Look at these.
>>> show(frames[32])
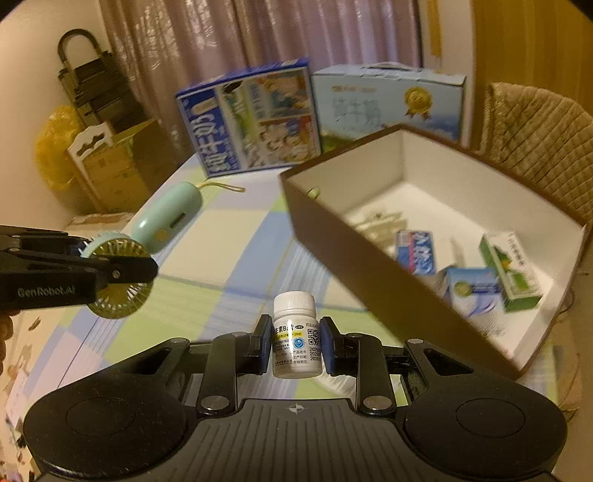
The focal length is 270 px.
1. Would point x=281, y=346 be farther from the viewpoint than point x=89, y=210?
no
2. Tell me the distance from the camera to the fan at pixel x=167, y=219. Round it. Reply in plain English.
About 19 centimeters from the camera.
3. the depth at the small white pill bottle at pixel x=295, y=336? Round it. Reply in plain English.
13 centimeters, roughly.
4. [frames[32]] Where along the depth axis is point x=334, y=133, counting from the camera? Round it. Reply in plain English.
50 centimeters, roughly.
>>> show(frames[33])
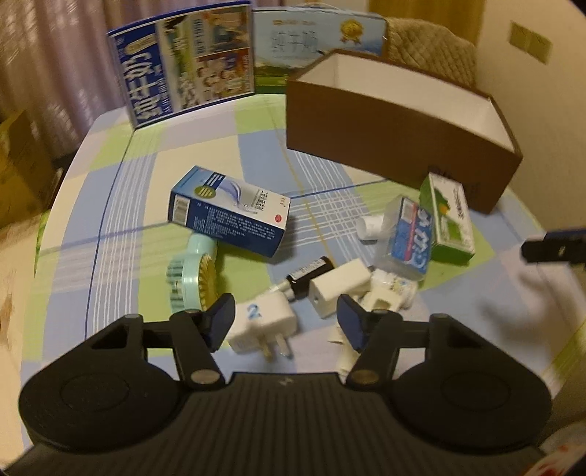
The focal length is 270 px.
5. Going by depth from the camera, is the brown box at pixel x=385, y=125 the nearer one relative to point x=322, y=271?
no
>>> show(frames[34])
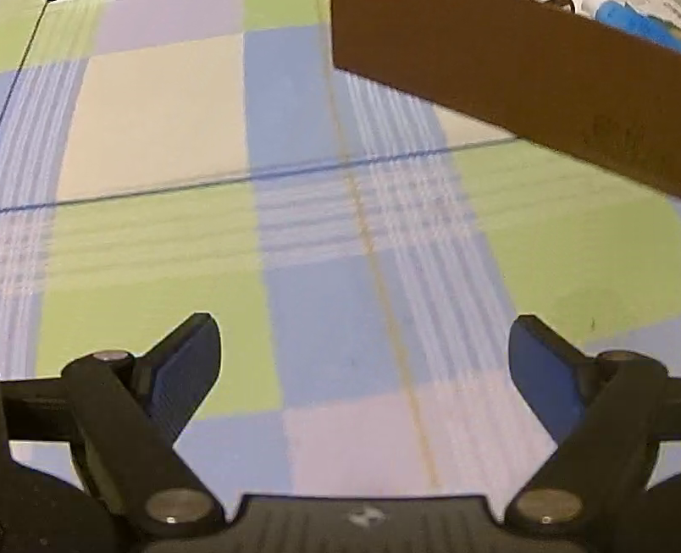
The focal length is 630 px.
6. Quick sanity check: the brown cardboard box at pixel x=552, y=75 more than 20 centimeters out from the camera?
yes
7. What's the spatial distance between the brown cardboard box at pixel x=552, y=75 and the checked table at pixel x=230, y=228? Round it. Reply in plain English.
Roughly 24 centimeters in a straight line.
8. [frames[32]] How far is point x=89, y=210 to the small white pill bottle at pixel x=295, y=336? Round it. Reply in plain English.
Roughly 173 centimeters.
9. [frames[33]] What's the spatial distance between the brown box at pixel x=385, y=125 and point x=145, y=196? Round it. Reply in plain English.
That's roughly 35 centimeters.
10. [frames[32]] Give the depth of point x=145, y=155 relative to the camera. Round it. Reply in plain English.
It's roughly 108 centimeters from the lens.
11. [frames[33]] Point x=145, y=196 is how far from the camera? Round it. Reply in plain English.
It's 36 centimeters away.
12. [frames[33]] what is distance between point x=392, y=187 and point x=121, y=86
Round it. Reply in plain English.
Around 51 centimeters.
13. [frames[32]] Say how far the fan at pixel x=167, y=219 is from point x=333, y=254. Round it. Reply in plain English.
It comes to 20 centimeters.
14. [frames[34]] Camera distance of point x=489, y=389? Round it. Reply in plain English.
Close to 34 centimeters.
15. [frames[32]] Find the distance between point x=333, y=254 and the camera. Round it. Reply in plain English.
32 centimeters or so.
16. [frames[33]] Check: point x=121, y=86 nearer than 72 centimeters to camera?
yes
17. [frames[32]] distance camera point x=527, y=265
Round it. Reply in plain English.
27 centimeters, roughly.
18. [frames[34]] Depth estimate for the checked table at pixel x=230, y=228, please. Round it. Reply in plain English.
That's 41 centimeters.
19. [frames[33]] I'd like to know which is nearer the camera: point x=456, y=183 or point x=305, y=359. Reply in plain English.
That would be point x=305, y=359.
